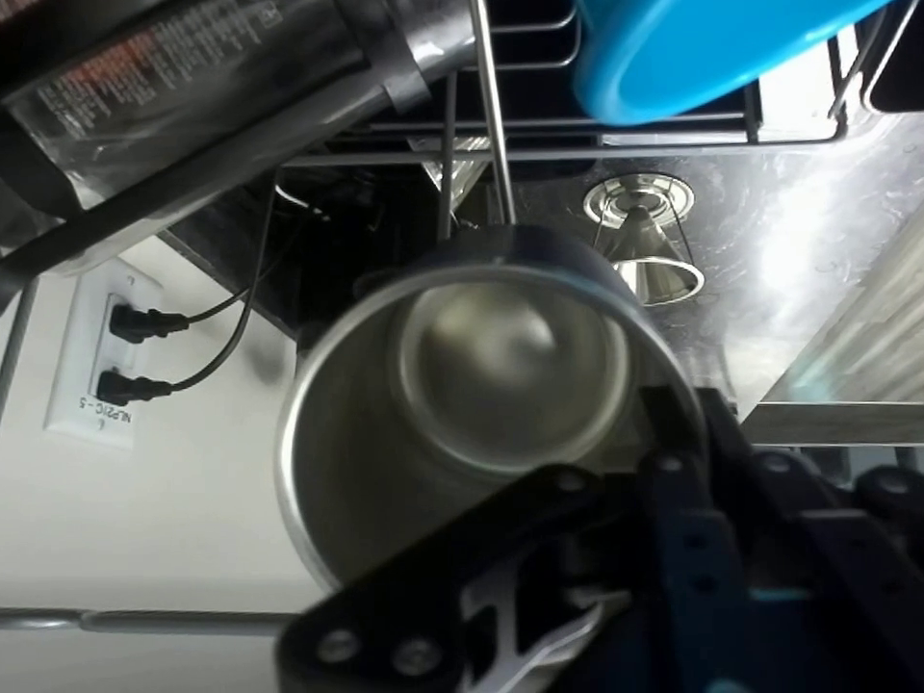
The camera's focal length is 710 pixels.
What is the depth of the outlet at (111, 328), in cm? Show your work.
Actual size ≈ 11.8 cm
Edge pixels: (86, 439), (126, 264)
Apparent size = √((126 - 86)² + (439 - 264)²) = 180 px
Distance from the camera = focal length · actual size / apparent size = 710 · 11.8 / 180 = 46.5 cm
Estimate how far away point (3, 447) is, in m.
0.38
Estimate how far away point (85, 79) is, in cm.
20.7
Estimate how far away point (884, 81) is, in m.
0.26
